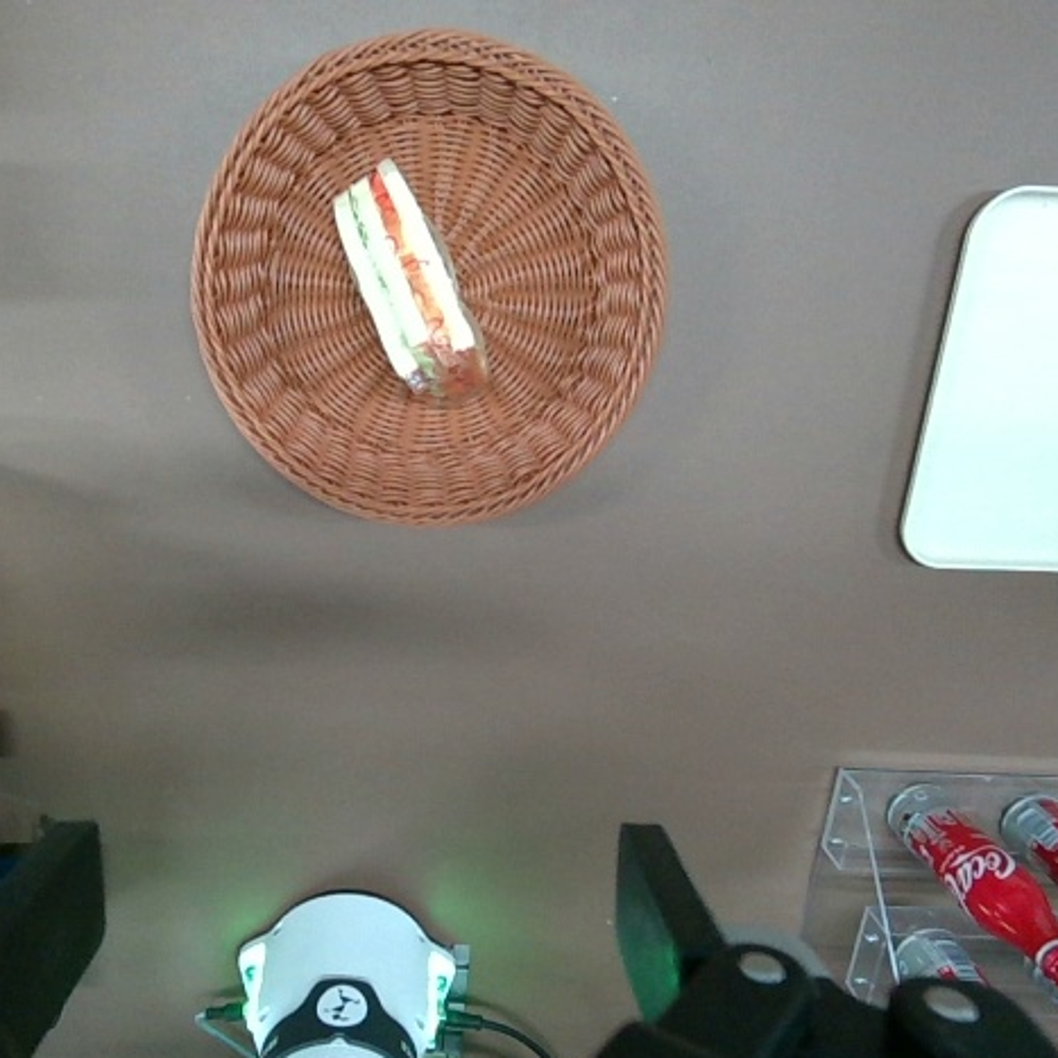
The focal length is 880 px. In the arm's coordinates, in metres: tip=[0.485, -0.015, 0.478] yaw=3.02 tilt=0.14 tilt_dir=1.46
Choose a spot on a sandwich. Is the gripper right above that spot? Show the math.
Sandwich: at (408, 277)
Going straight down, the gripper lands at: (408, 427)
Error right in the image ~ 0.003 m
Error up in the image ~ 0.099 m
Image right, in the arm's axes = (cos(yaw), sin(yaw)) = (cos(3.02), sin(3.02)) = (-0.993, 0.121)
Image up, in the arm's axes = (-sin(yaw), cos(yaw)) = (-0.121, -0.993)
Move = error right * image right + error up * image up = 0.003 * (-0.993, 0.121) + 0.099 * (-0.121, -0.993) = (-0.015, -0.098) m
Goal = tip + move = (0.485, -0.015) + (-0.015, -0.098) = (0.470, -0.113) m
Distance to move = sqrt((-0.015)**2 + (-0.098)**2) = 0.099 m
Lined up (within 0.02 m)? 0.099 >= 0.02, so no
